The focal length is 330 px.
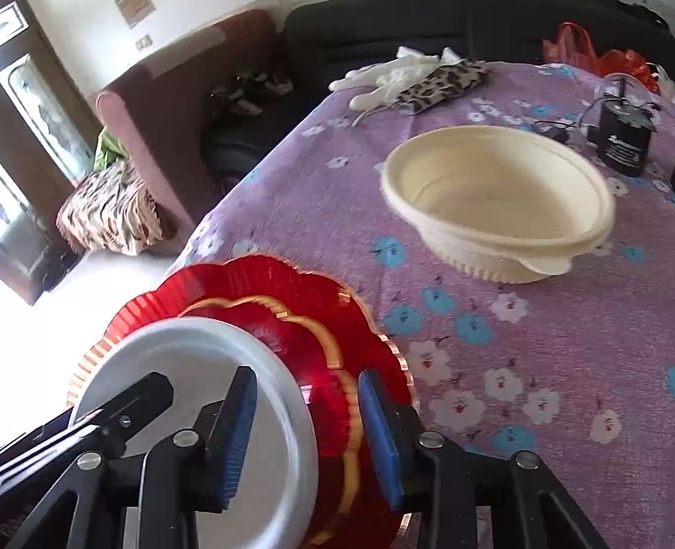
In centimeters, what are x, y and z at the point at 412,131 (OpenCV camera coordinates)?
(8.1, -15.0, 31.7)

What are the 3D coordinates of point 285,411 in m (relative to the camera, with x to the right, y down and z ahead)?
(-0.018, 0.050, 0.112)

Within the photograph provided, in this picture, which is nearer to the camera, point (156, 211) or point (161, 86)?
point (161, 86)

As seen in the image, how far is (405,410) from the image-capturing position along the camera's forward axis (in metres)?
0.092

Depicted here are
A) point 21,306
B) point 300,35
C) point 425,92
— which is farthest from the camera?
point 21,306

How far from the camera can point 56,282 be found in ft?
6.338

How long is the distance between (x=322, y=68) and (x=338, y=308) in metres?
1.407

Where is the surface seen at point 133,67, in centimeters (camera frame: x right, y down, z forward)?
(-69.3, -75.2, 83.1)

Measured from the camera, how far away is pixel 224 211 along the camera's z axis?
0.289 metres

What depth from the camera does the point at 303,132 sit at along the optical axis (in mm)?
361

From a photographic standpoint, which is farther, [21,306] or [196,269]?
[21,306]

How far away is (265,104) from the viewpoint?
115.1cm

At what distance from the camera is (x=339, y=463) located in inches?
4.57

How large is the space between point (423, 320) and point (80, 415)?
0.670ft

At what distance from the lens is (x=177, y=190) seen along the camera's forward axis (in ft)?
3.718

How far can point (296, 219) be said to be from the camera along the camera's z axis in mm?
258

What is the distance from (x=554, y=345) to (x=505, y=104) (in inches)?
12.19

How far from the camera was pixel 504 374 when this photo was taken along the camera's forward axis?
0.492ft

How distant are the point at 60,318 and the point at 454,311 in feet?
7.855

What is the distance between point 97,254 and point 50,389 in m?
1.066

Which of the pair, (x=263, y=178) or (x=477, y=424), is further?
(x=263, y=178)

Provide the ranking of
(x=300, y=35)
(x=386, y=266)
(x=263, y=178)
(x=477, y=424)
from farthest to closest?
(x=300, y=35), (x=263, y=178), (x=386, y=266), (x=477, y=424)

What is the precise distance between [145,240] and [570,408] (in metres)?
1.677
